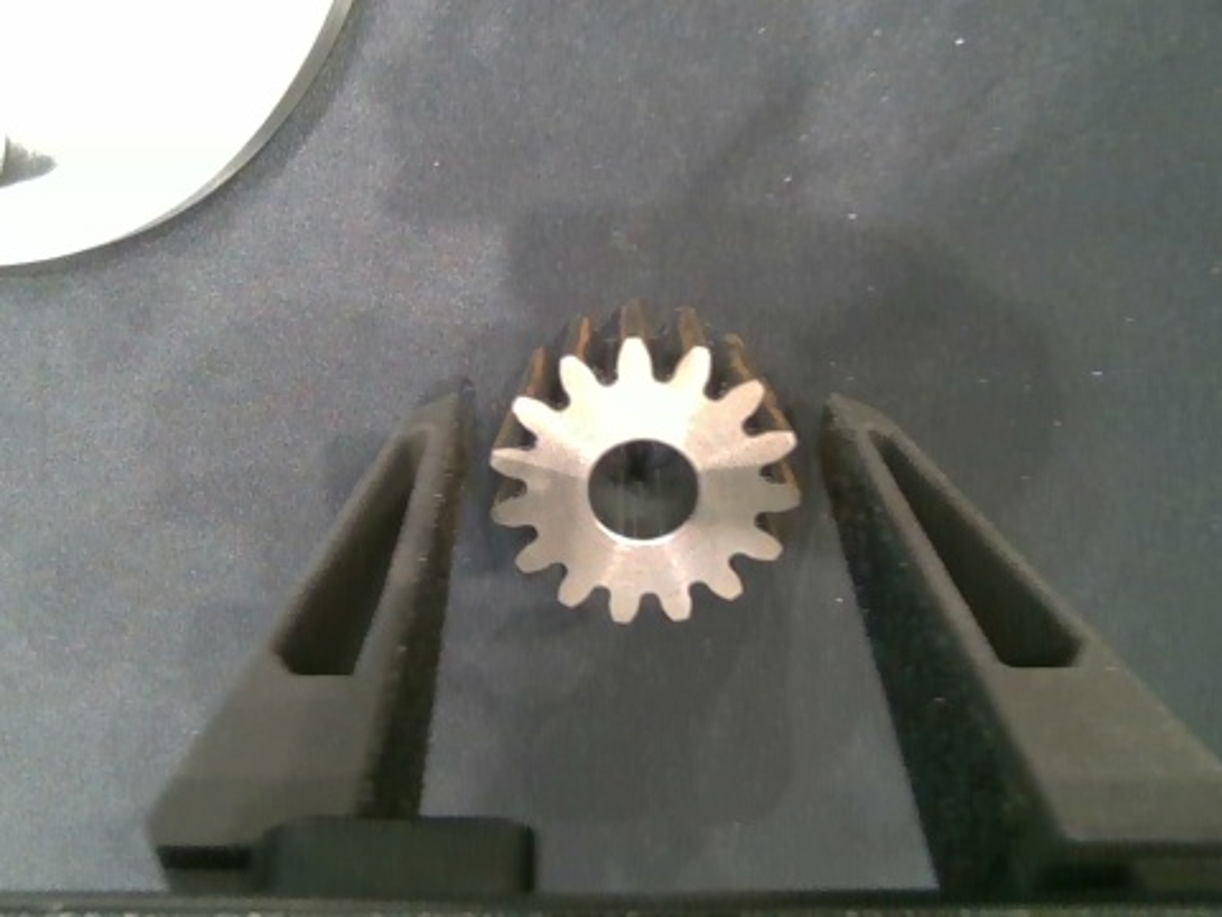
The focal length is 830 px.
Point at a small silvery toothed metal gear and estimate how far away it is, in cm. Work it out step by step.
Position in the image: (691, 485)
Edge pixels: (522, 526), (774, 400)
Size in the image = sqrt((774 - 522)^2 + (526 - 400)^2) = 282 px
Real size: about 3.9 cm
Depth = focal length * real size / size in the image = 830 * 3.9 / 282 = 11.5 cm
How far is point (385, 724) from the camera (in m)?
0.074
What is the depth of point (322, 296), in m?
0.131
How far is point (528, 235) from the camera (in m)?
0.125
